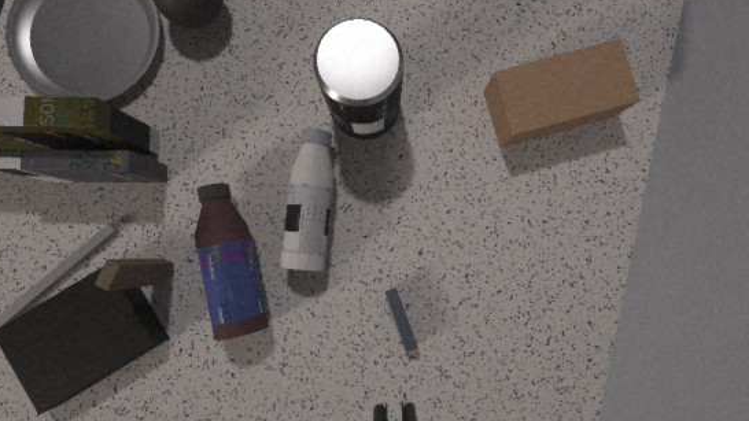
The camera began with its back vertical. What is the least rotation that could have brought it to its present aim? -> about 84 degrees
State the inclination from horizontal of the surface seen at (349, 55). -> about 0 degrees
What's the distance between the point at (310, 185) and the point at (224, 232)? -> about 3.6 in
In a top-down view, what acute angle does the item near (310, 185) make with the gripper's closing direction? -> about 82 degrees
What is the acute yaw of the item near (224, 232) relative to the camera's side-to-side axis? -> about 78 degrees
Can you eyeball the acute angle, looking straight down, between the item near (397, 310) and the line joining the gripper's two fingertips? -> about 72 degrees
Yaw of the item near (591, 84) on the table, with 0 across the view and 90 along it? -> about 15 degrees
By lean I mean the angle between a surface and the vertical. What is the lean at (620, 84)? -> about 90 degrees
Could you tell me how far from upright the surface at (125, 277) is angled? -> about 0 degrees
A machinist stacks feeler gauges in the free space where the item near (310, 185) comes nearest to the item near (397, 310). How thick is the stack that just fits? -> about 2.6 in
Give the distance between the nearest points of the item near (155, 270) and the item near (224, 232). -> about 1.5 in
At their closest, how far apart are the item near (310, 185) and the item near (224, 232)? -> about 0.9 in
